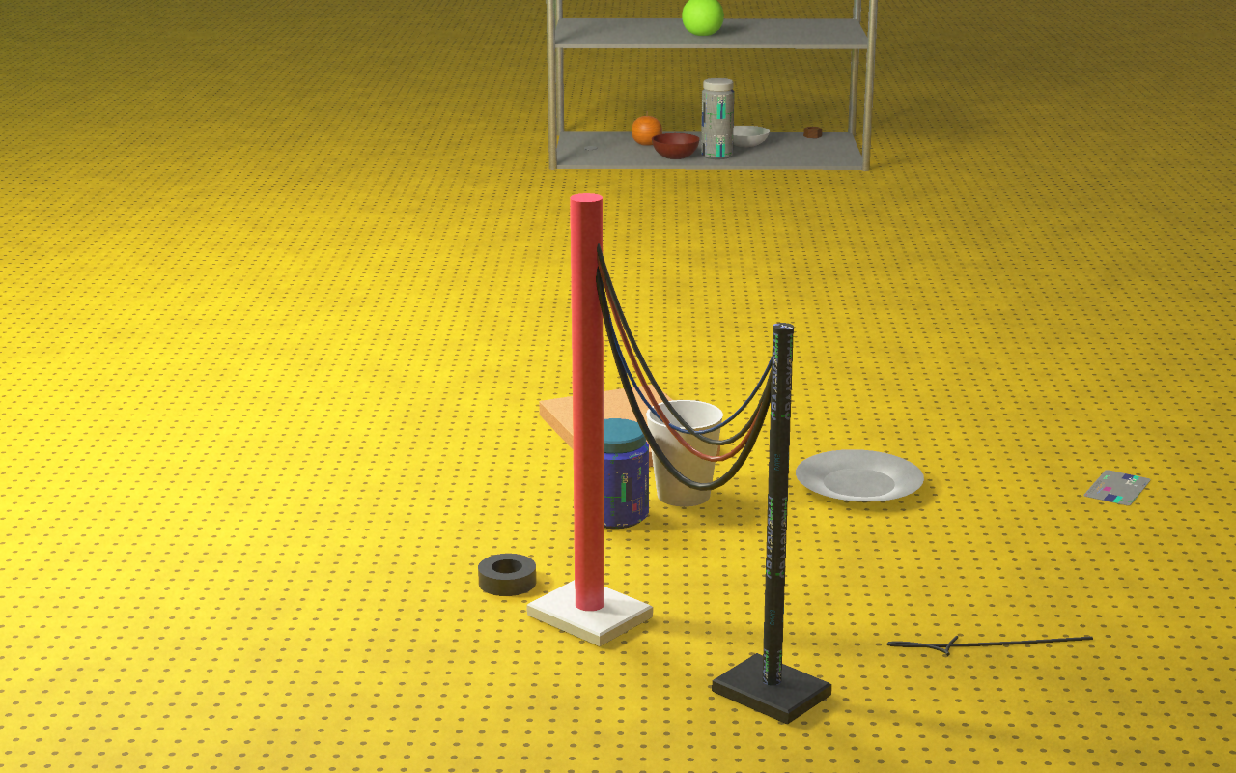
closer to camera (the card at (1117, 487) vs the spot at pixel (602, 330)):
the spot at pixel (602, 330)
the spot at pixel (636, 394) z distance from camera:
2.35 m
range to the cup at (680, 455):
2.05 m
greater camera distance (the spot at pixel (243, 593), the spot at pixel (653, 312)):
the spot at pixel (653, 312)
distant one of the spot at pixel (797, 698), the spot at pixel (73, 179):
the spot at pixel (73, 179)
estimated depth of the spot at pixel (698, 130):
3.78 m
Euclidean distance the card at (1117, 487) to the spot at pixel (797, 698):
0.64 m
